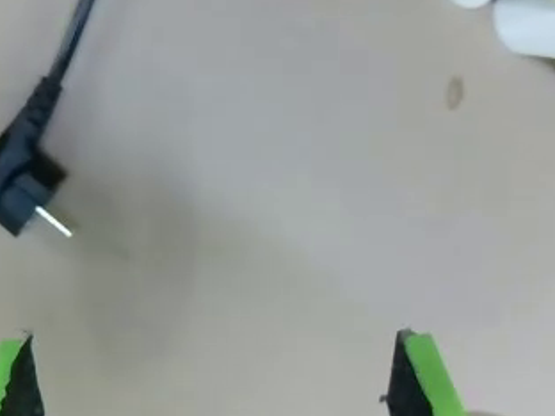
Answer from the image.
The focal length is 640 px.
range delta pixel (351, 235) minus pixel (48, 114) ... 5 cm
lens-to-pixel (458, 313) distance ... 34 cm
pixel (458, 116) z distance from camera ... 33 cm
pixel (340, 18) depth estimate ... 31 cm
pixel (349, 66) depth (from camera) ... 31 cm
